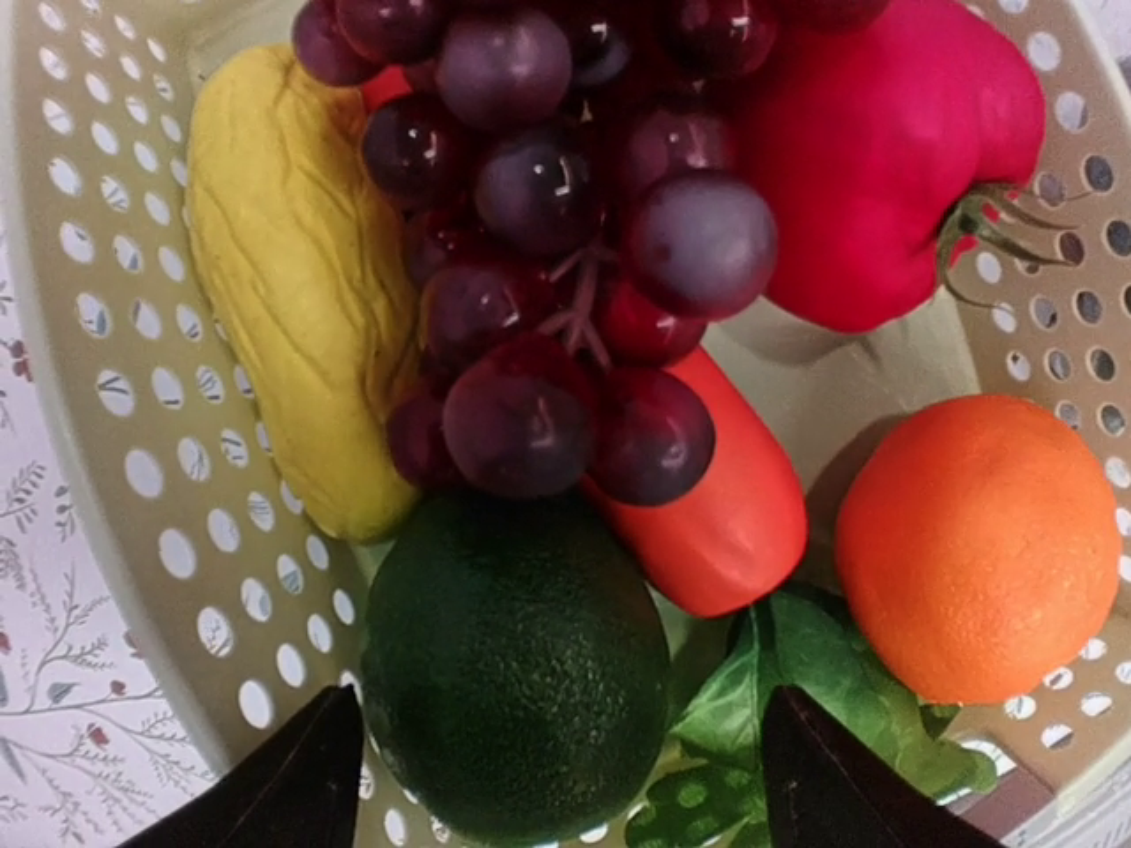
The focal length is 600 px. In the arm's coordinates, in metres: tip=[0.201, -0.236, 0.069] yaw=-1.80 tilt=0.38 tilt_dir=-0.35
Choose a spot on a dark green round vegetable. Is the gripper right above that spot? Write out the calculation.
Dark green round vegetable: at (516, 663)
Going straight down, the gripper lands at: (561, 714)
Error right in the picture ≈ -0.007 m
Error up in the picture ≈ 0.010 m
Picture right, in the arm's axes = (cos(yaw), sin(yaw)) = (cos(-1.80), sin(-1.80)) = (-0.227, -0.974)
Picture up, in the arm's axes = (-sin(yaw), cos(yaw)) = (0.974, -0.227)
Move = error right × picture right + error up × picture up = -0.007 × (-0.227, -0.974) + 0.010 × (0.974, -0.227) = (0.011, 0.005) m
Goal = tip + move = (0.201, -0.236) + (0.011, 0.005) = (0.212, -0.231) m
Distance to move = √(0.011² + 0.005²) = 0.012 m
Lined up (within 0.02 m)? 0.012 < 0.02, so yes
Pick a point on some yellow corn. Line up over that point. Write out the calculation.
Yellow corn: at (292, 285)
Going straight down, the gripper lands at: (561, 714)
Error right in the picture ≈ -0.051 m
Error up in the picture ≈ 0.076 m
Picture right, in the arm's axes = (cos(yaw), sin(yaw)) = (cos(-1.80), sin(-1.80)) = (-0.227, -0.974)
Picture up, in the arm's axes = (-sin(yaw), cos(yaw)) = (0.974, -0.227)
Move = error right × picture right + error up × picture up = -0.051 × (-0.227, -0.974) + 0.076 × (0.974, -0.227) = (0.086, 0.032) m
Goal = tip + move = (0.201, -0.236) + (0.086, 0.032) = (0.287, -0.204) m
Distance to move = √(0.086² + 0.032²) = 0.092 m
Lined up to begin with (within 0.02 m)? 0.092 ≥ 0.02, so no
